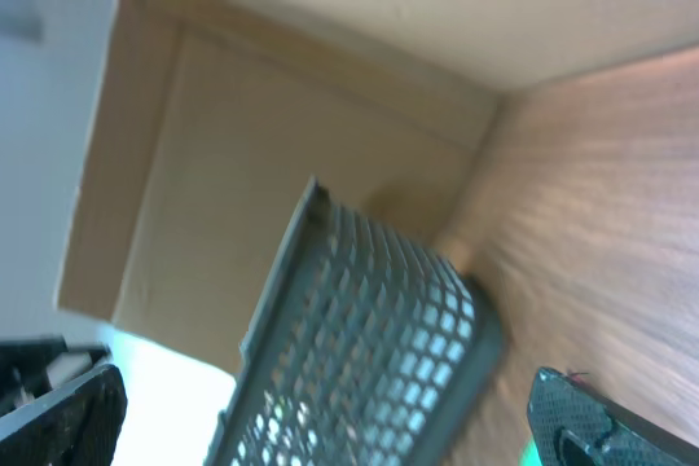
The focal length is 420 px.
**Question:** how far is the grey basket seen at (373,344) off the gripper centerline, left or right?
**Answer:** 50 millimetres to the right

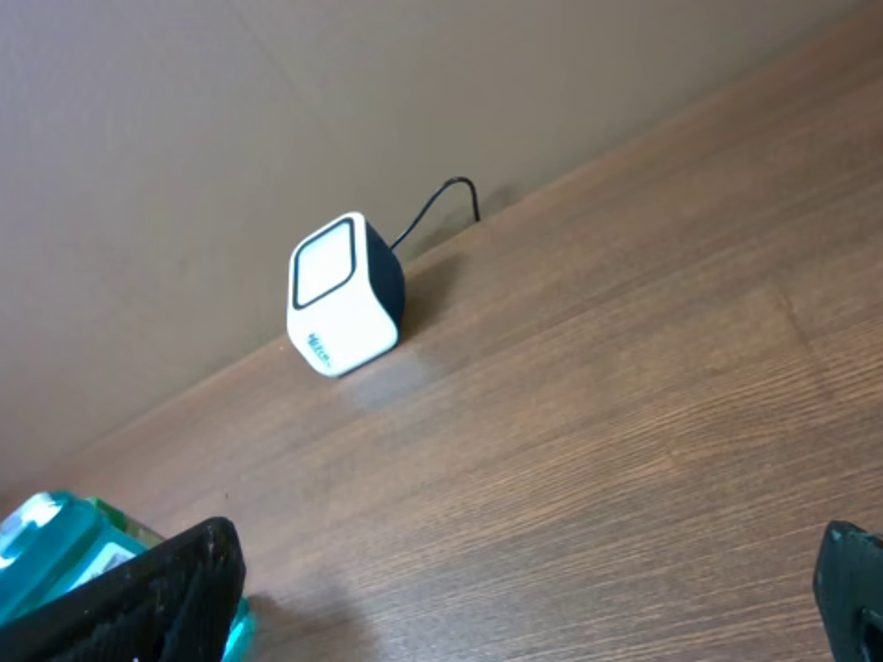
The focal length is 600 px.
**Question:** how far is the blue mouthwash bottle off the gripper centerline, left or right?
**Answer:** 240 millimetres to the left

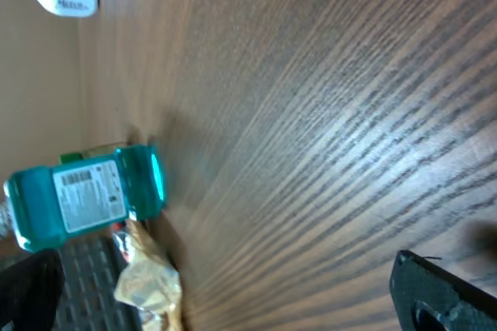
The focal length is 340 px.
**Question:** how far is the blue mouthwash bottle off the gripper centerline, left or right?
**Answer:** 146 millimetres to the left

